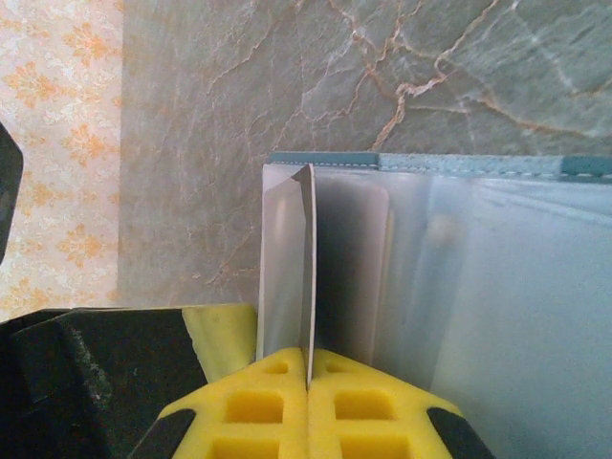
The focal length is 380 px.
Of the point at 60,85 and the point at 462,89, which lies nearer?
the point at 462,89

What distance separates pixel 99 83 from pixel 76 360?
0.55m

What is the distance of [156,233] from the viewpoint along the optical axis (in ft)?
0.98

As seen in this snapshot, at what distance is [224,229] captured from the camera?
186 millimetres

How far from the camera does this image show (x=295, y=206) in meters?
0.12

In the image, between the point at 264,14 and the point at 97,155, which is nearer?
the point at 264,14

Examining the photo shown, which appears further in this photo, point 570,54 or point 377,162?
point 377,162

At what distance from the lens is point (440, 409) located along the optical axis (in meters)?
0.06

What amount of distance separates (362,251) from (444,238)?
0.02 metres

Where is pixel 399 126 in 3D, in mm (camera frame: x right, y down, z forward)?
(23, -25, 95)

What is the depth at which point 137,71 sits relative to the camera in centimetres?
37.7

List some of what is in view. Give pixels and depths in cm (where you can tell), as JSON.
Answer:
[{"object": "thin pale credit card", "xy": [308, 249]}, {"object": "card holder", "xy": [497, 288], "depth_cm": 6.9}]

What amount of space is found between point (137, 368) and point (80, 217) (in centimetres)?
49.2

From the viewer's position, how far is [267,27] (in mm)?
154

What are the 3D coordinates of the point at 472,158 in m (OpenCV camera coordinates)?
(0.034, -0.014, 0.078)

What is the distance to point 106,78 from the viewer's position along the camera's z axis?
1.762 ft

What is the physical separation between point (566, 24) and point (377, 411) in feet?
0.26

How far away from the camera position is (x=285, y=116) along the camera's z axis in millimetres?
140
